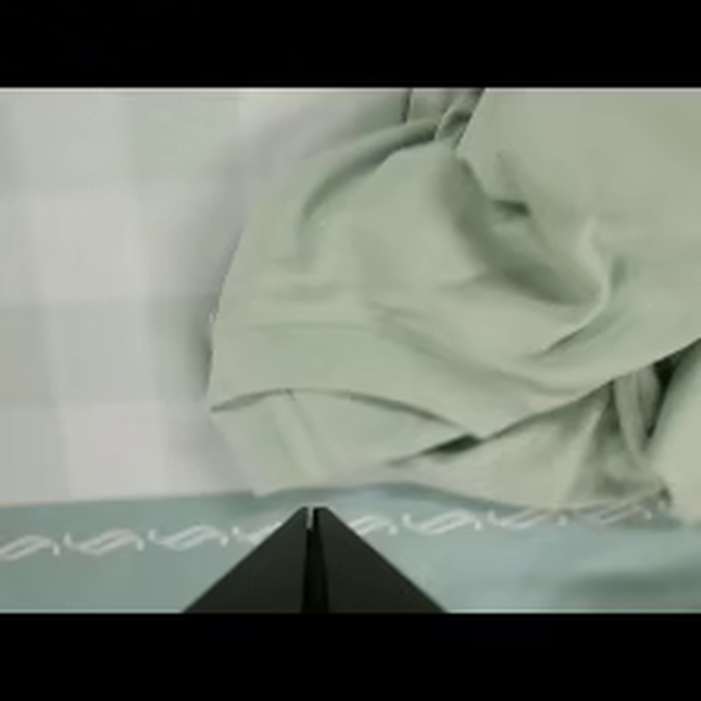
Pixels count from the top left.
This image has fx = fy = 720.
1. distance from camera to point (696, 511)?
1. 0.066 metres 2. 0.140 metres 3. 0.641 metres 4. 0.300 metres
4
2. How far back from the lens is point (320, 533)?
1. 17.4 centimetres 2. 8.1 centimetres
1
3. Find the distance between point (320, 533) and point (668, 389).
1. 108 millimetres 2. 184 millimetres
2
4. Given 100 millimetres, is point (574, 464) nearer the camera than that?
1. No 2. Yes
1
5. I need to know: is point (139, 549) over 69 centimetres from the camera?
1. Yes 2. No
2
